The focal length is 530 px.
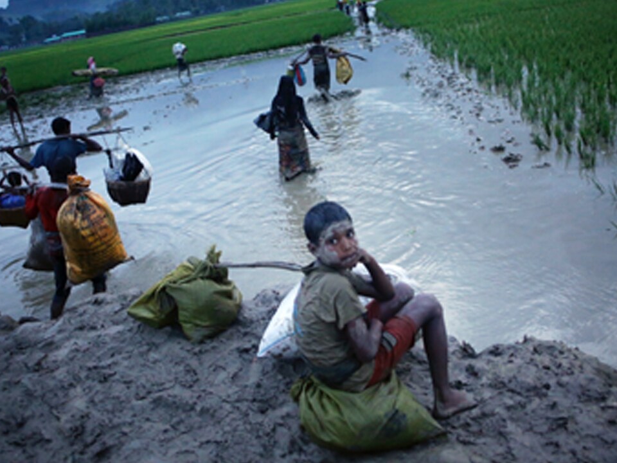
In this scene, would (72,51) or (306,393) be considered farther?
(72,51)

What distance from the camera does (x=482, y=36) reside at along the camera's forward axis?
14.4 m

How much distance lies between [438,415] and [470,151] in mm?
4755

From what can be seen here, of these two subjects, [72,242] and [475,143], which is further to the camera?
[475,143]

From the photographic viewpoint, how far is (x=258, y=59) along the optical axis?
20020 mm

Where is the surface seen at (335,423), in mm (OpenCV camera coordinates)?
(110, 772, 2116)

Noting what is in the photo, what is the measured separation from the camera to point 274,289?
3.84 m

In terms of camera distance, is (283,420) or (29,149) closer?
(283,420)

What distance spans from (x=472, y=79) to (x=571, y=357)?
8885 millimetres

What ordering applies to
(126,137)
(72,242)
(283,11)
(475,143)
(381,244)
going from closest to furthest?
1. (72,242)
2. (381,244)
3. (475,143)
4. (126,137)
5. (283,11)

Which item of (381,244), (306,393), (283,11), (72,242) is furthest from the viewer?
(283,11)

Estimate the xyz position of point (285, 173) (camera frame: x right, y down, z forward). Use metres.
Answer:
(-0.29, -0.73, 6.69)

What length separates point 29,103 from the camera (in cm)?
1807

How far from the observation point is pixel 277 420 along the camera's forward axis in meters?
2.45

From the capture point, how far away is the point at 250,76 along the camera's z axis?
52.7 feet

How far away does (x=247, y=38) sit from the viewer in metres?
27.5

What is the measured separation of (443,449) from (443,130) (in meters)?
5.89

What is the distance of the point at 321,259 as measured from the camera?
2.17 meters

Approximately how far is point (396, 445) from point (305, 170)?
16.2 feet

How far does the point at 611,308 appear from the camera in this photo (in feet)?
10.7

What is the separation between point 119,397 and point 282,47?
21210 millimetres

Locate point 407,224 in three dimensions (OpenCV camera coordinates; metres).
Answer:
(0.93, -0.06, 4.93)

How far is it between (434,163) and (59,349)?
4.57 meters
